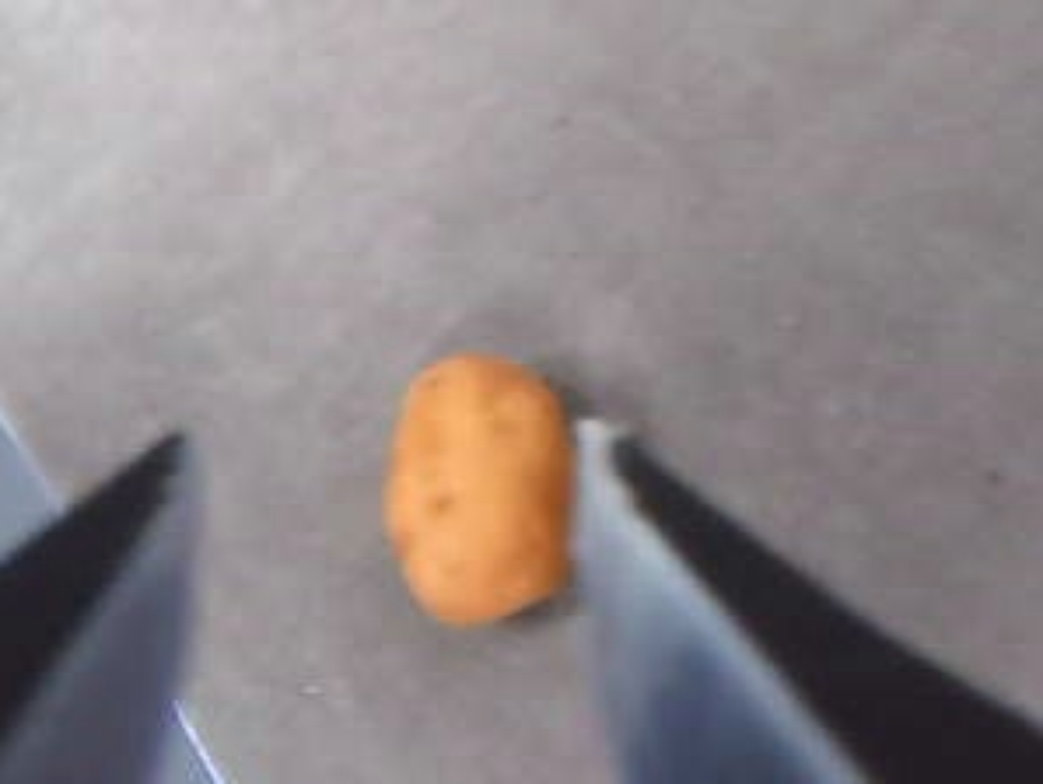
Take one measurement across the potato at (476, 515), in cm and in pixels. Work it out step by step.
Actual size ≈ 8.8 cm
Opposite edges: (470, 626), (486, 357)
Size in the image = √((486 − 470)² + (626 − 357)²) = 269 px
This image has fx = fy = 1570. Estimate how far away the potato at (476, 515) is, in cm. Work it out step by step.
Depth = focal length × actual size / size in the image = 1570 × 8.8 / 269 = 51.4 cm
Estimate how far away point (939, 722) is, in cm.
8.6
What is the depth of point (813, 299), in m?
0.551
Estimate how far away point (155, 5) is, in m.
0.785
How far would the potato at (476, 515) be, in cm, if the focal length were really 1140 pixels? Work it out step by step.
Depth = focal length × actual size / size in the image = 1140 × 8.8 / 269 = 37.3 cm
